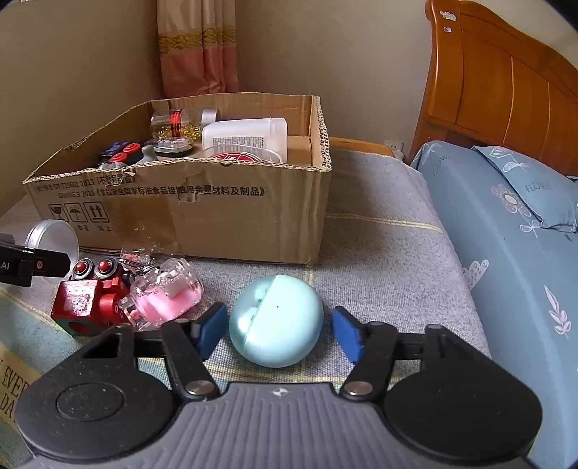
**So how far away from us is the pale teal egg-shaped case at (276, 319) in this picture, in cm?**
12 centimeters

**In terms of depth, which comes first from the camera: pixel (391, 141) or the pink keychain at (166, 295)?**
The pink keychain at (166, 295)

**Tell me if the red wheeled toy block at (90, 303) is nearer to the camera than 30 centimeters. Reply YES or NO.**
YES

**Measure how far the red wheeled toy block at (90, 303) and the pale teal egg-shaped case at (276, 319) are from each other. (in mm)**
111 millimeters

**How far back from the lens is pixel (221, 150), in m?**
0.24 meters

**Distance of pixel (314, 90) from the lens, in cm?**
91 centimeters

